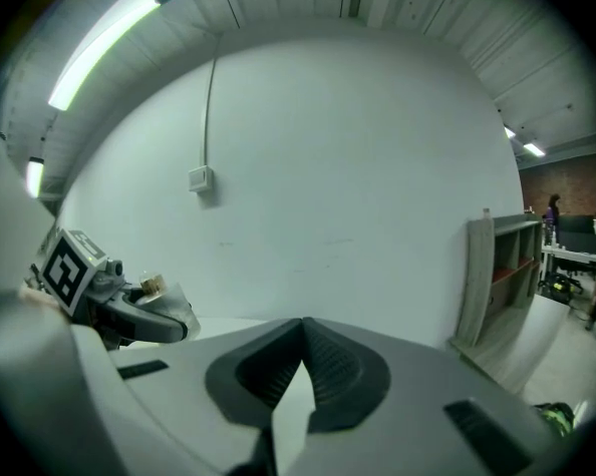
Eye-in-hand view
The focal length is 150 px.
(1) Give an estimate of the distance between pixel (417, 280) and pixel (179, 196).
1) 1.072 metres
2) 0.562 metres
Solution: 1) 1.072 metres
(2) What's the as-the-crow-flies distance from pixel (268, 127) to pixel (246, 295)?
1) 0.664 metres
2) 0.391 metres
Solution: 1) 0.664 metres
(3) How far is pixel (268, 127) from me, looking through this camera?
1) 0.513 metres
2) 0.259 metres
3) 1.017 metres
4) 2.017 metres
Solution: 1) 0.513 metres
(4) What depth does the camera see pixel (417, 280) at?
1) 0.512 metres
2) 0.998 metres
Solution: 1) 0.512 metres
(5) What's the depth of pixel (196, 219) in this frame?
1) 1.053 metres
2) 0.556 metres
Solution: 2) 0.556 metres
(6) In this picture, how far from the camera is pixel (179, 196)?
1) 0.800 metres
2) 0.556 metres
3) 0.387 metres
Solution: 2) 0.556 metres
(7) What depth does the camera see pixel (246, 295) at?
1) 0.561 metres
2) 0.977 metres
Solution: 1) 0.561 metres
